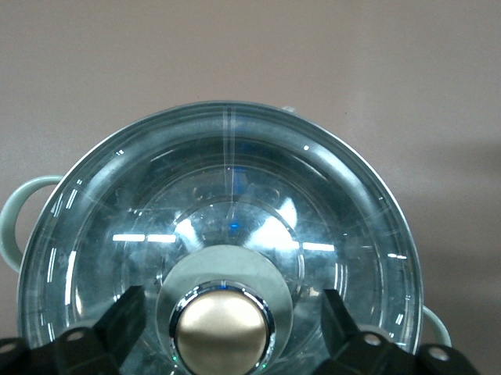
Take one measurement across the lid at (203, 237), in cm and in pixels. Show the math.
Actual size: about 22.3 cm
Edge pixels: (31, 237), (411, 237)
Size in pixels = 411 - 31 = 380 px
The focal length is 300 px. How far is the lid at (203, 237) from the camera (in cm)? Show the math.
Depth = focal length * actual size / size in pixels = 300 * 22.3 / 380 = 17.6 cm
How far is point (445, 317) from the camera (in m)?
0.32
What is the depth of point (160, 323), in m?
0.14
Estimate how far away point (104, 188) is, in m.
0.18
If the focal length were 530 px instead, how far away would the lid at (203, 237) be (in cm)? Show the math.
Depth = focal length * actual size / size in pixels = 530 * 22.3 / 380 = 31.1 cm
